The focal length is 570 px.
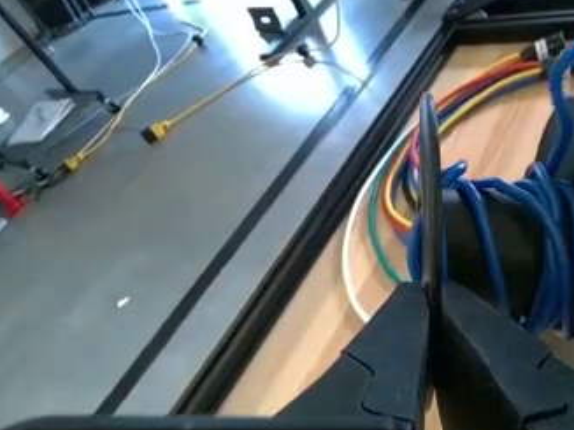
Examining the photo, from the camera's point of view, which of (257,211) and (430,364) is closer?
(430,364)

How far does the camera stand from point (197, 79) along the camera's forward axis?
124.53 inches

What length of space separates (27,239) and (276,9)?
1.776 metres

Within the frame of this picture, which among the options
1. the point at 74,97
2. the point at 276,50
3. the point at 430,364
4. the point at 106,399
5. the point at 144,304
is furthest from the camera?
the point at 74,97

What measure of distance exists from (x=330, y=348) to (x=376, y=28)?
99.05 inches

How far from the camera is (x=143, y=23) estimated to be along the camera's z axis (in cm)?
429.3

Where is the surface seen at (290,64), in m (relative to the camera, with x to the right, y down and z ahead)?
(0.027, -0.743, 2.825)

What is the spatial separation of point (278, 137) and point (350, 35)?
0.760 metres

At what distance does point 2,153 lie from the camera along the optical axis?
3.162 m

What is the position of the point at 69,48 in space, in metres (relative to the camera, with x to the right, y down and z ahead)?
(-1.642, -1.278, 4.614)

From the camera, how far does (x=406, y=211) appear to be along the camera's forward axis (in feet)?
1.512

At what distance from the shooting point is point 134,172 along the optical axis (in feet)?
8.903

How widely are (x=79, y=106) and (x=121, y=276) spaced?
151.9cm

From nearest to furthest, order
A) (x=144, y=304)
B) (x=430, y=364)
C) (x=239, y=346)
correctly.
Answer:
(x=430, y=364) < (x=239, y=346) < (x=144, y=304)

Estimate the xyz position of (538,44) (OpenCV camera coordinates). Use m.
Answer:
(0.236, -0.161, 0.506)

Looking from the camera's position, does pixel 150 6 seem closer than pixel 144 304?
No

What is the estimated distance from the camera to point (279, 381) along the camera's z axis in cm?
40.5

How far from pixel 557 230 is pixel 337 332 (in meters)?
0.304

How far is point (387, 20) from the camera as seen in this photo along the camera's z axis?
271.3cm

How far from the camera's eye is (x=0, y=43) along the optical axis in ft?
13.796

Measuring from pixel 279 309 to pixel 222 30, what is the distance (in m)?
3.354

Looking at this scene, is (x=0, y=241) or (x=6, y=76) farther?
(x=6, y=76)

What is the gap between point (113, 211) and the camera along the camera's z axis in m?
2.532
